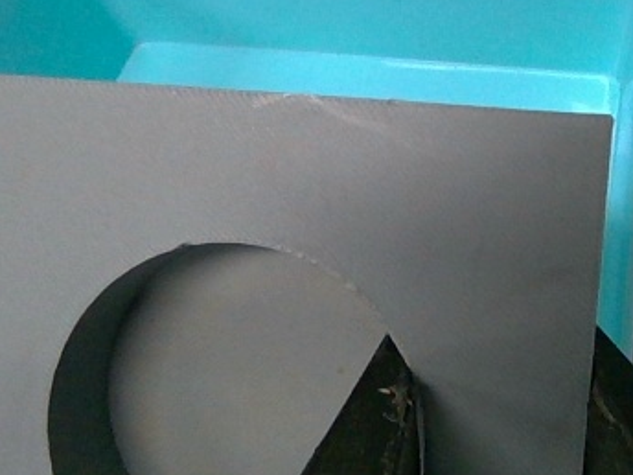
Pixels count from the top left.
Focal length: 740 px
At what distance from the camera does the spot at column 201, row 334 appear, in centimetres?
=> ~10.6cm
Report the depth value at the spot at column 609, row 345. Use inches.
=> ~3.5in
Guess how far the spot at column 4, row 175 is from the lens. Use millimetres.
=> ~99mm
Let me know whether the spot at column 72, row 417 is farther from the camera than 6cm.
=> yes
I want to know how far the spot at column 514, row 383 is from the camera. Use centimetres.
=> ~8.4cm
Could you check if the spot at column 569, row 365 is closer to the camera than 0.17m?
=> yes
